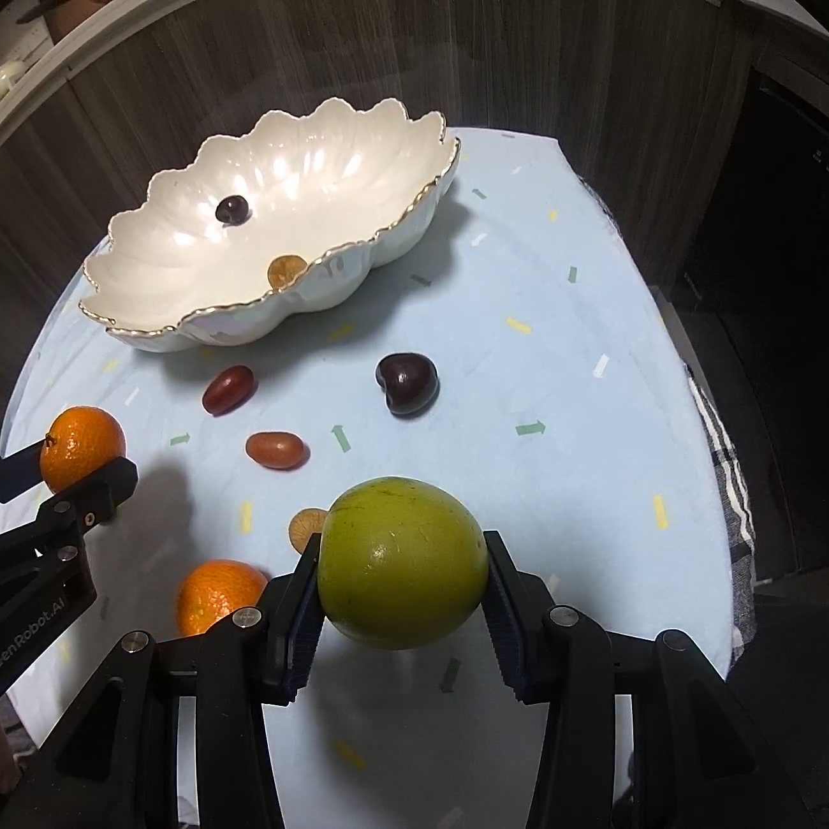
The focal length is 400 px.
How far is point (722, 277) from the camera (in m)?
0.47
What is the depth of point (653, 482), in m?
0.15
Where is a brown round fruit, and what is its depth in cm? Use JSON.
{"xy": [229, 389], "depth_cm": 20.2}
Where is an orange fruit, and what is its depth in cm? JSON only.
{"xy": [215, 588], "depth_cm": 13.4}
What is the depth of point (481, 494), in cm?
16.8
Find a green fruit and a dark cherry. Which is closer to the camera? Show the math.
Green fruit: pixel (403, 568), depth ≈ 8.5 cm
Dark cherry: pixel (406, 378), depth ≈ 17.6 cm
Depths: 8.5 < 17.6
Closer: green fruit
